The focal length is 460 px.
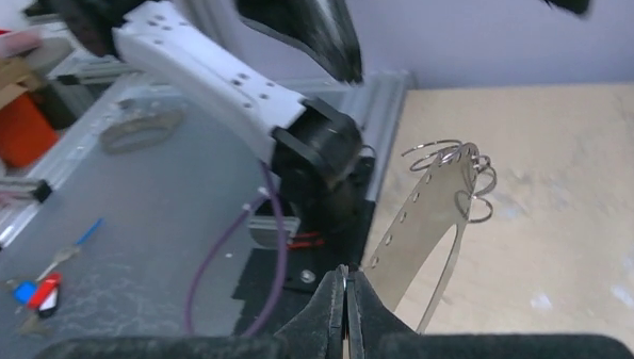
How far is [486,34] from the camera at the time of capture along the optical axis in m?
0.63

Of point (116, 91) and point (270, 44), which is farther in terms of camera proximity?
point (116, 91)

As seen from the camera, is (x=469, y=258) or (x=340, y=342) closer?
(x=340, y=342)

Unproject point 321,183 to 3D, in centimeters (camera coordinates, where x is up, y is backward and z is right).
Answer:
(-0.4, -43.7, 0.5)

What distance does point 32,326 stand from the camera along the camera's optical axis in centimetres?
54.9

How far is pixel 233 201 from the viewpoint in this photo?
61.1cm

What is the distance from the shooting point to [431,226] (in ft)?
0.77

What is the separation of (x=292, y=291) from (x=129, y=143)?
1.422ft

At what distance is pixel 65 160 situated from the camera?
0.79 m

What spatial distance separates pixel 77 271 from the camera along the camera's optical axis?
0.59 meters

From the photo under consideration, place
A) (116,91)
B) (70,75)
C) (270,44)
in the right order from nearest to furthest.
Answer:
(270,44)
(116,91)
(70,75)

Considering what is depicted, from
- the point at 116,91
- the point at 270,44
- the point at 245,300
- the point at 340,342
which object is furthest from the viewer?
the point at 116,91

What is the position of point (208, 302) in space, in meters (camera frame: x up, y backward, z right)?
(-0.132, -0.508, -0.116)

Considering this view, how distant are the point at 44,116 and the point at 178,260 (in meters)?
2.26

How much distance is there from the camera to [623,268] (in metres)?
0.41

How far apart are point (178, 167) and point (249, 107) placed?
0.29 meters

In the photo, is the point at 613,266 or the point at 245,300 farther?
the point at 245,300

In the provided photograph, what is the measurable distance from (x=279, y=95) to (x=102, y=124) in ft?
1.67

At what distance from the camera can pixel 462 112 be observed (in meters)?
0.62

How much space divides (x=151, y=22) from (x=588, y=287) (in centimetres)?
48.7

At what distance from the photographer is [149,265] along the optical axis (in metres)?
0.57

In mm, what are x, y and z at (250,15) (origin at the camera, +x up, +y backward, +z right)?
(64, -183, -25)

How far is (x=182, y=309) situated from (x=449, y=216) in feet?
1.21
